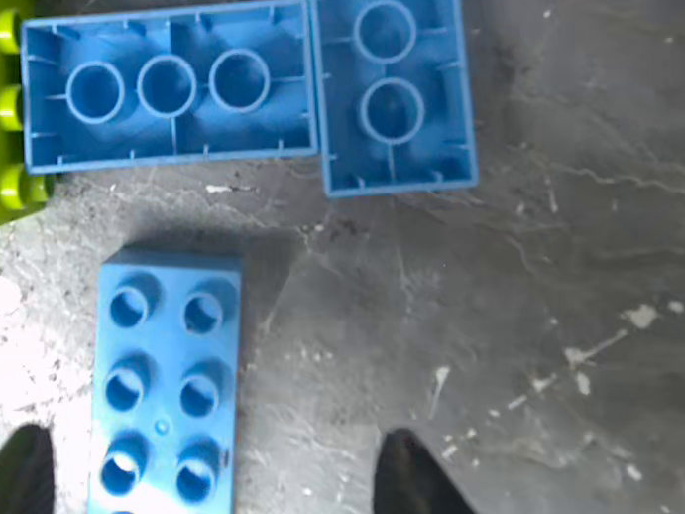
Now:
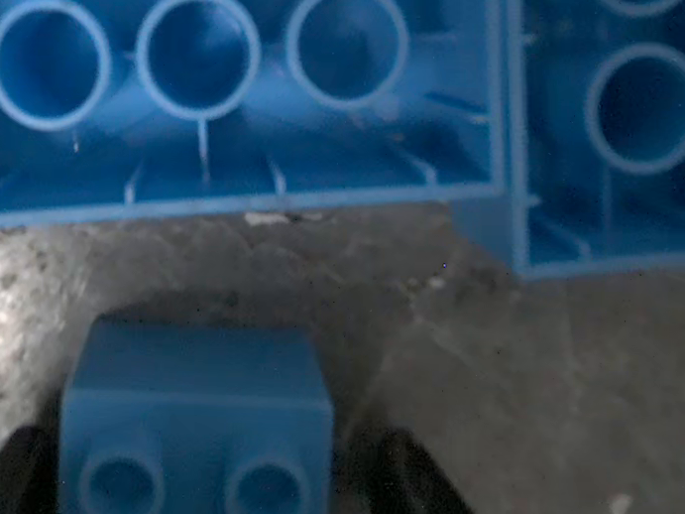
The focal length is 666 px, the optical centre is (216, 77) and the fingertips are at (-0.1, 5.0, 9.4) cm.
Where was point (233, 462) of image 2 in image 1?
[184, 298]
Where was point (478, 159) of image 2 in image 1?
[309, 138]
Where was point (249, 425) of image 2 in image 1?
[194, 282]
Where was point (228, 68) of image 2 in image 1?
[183, 94]
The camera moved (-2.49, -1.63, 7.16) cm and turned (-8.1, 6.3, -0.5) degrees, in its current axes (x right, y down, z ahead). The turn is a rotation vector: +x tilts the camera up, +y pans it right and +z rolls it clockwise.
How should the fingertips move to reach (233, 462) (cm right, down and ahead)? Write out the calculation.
In image 1: (184, 298)
Lens distortion: small
Without the rotation = (184, 298) rotated by (8.1, -6.3, 0.5) degrees = (111, 199)
Parallax in y = 199 − 462 = -263 px
Pixels from centre = 199 − 77 = 122 px
Depth = (focal length × move down − pixels from centre × move ahead) ÷ parallax = (666 × (-1.63) − 122 × 7.16) ÷ (-263) = (-1085.58 − 873.52) ÷ (-263) = -1959.1 ÷ (-263) = 7.4 cm
Right of the camera ≈ 0.2 cm
Down from the camera ≈ 4.0 cm
Offset = (right, down, depth) − fingertips = (0.2, 4.0, 7.4) − (-0.1, 5.0, 9.4) = (0.3, -1.0, -2.0) cm
Would the fingertips close on that exact spot? maybe
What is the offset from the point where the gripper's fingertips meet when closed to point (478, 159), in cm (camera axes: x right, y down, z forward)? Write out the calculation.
In image 1: (309, 138)
Lens distortion: small
Without the rotation = (309, 138) rotated by (8.1, -6.3, 0.5) degrees = (235, 44)
Parallax in x = 235 − 478 = -243 px
Pixels from centre = 235 − 216 = 19 px
Depth = (focal length × move right − pixels from centre × move ahead) ÷ parallax = (666 × (-2.49) − 19 × 7.16) ÷ (-243) = (-1658.34 − 136.04) ÷ (-243) = -1794.38 ÷ (-243) = 7.4 cm
Right of the camera = (x − centre x) × depth ÷ focal length = (478 − 216) × 7.4 ÷ 666 = 2.9 cm
Down from the camera = (y − centre y) × depth ÷ focal length = (159 − 77) × 7.4 ÷ 666 = 0.9 cm
Offset = (right, down, depth) − fingertips = (2.9, 0.9, 7.4) − (-0.1, 5.0, 9.4) = (3.0, -4.1, -2.0) cm
Would the fingertips close on that exact spot? no
